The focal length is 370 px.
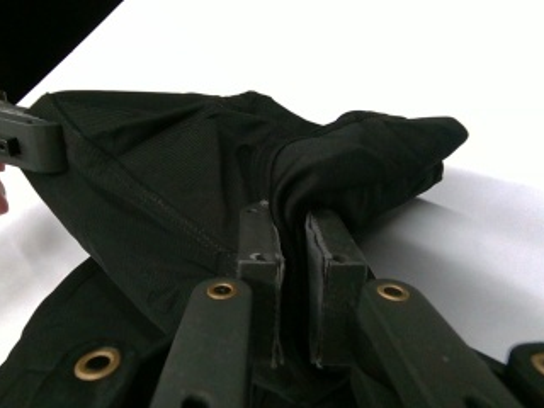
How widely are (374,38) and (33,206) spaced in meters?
0.316

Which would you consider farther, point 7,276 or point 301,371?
point 7,276

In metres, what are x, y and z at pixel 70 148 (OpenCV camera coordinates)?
(-0.091, -0.025, 0.160)

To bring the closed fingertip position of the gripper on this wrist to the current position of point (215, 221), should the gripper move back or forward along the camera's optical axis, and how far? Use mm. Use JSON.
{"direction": "forward", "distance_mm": 29}

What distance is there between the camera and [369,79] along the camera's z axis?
244 millimetres

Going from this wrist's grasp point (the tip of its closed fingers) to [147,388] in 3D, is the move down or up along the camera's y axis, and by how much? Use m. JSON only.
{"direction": "down", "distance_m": 0.021}

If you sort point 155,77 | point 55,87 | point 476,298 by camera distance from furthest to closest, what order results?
point 55,87 > point 155,77 > point 476,298

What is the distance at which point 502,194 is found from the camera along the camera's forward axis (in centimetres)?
16.8

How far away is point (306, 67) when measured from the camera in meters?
0.279

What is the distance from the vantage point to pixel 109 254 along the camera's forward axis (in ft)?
0.529

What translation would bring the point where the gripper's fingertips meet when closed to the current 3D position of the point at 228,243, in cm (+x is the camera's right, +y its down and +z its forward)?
(-1.8, 0.8, 2.5)

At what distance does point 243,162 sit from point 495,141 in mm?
123

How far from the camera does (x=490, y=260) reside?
0.155 m

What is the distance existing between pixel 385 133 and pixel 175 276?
0.094 meters

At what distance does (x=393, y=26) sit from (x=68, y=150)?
22.9cm

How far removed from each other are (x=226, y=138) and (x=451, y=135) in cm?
8.8

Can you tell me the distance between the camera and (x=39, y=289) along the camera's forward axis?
25.0 centimetres

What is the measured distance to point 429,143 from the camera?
128 millimetres

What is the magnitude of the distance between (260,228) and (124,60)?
1.361ft

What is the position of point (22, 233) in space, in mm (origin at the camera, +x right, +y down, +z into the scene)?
(-212, 25, 299)

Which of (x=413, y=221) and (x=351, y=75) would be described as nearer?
(x=413, y=221)

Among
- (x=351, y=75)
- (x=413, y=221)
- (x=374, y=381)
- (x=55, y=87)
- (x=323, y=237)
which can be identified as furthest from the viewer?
(x=55, y=87)

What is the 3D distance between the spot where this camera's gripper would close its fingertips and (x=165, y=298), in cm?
6.4

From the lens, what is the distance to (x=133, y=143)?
0.531 feet

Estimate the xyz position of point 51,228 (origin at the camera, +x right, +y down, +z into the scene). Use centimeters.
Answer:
(-17.9, 2.0, 28.7)

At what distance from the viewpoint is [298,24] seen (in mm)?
320
